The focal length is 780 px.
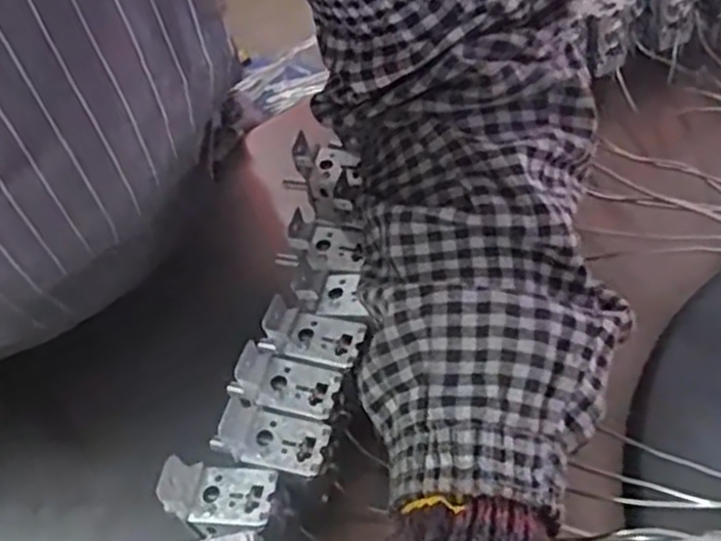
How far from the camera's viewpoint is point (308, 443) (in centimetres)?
31.0

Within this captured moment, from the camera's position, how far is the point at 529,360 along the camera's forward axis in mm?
268

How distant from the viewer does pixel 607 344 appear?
11.19 inches

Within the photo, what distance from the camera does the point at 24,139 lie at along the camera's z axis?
24.4cm

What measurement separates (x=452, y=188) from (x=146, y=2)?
0.130m

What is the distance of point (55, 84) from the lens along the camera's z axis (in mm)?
240

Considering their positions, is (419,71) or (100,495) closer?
(419,71)

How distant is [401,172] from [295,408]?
4.22 inches

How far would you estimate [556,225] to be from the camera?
0.292 meters

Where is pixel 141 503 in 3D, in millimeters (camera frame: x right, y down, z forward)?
(-100, 107, 360)

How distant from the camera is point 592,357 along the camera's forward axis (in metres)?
0.279

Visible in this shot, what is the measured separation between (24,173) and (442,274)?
14.9 cm

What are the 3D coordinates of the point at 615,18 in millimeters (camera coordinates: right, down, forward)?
(147, -145, 442)

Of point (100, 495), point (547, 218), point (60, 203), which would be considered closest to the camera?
point (60, 203)

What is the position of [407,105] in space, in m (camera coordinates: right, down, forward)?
(0.019, -0.066, 0.311)

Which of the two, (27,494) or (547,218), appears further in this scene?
(27,494)

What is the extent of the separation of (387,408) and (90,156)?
0.140m

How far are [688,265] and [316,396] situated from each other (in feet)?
0.760

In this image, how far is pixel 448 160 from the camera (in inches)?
12.08

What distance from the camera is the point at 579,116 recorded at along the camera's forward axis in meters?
0.320

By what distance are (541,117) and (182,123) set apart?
0.143 m

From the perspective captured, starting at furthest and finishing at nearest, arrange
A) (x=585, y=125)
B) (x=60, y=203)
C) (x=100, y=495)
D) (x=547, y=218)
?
1. (x=100, y=495)
2. (x=585, y=125)
3. (x=547, y=218)
4. (x=60, y=203)

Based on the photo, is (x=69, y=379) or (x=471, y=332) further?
(x=69, y=379)
